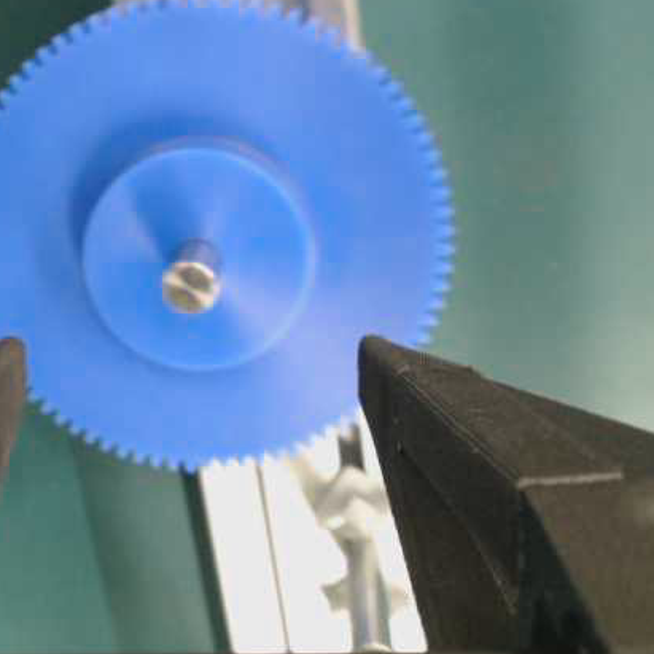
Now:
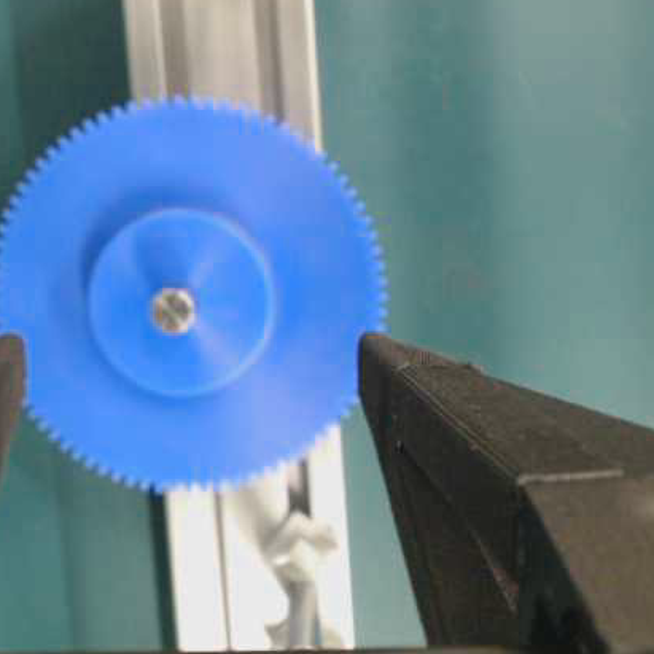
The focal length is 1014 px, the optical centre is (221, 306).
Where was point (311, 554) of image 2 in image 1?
[367, 511]
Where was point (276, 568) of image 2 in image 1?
[329, 529]
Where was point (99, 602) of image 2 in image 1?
[130, 559]
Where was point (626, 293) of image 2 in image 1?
out of view
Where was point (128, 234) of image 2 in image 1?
[126, 182]
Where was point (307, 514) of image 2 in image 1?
[362, 469]
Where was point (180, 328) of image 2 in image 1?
[201, 305]
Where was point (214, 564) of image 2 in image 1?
[257, 528]
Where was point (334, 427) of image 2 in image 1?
hidden
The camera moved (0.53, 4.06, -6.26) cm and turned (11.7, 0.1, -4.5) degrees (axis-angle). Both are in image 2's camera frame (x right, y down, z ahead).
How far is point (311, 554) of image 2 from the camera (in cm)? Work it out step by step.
Same point in image 1: (367, 511)
Lens distortion: small
With the camera's turn undone = (367, 511) rotated by (-11.7, -0.1, 4.5) degrees = (349, 751)
Parallax in y = 751 - 554 = 197 px
Pixels from centre = 751 - 306 = 445 px
Depth = (focal length × move down - pixels from centre × move ahead) / parallax = (1014 × 4.06 - 445 × (-6.26)) / 197 = (4116.84 - (-2785.7)) / 197 = 6902.54 / 197 = 35.0 cm
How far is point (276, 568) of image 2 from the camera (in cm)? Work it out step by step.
Same point in image 1: (329, 529)
Lens distortion: small
With the camera's turn undone = (329, 529) rotated by (-11.7, -0.1, 4.5) degrees = (307, 768)
Parallax in y = 768 - 568 = 200 px
Pixels from centre = 768 - 306 = 462 px
Depth = (focal length × move down - pixels from centre × move ahead) / parallax = (1014 × 4.06 - 462 × (-6.26)) / 200 = (4116.84 - (-2892.12)) / 200 = 7008.96 / 200 = 35.0 cm
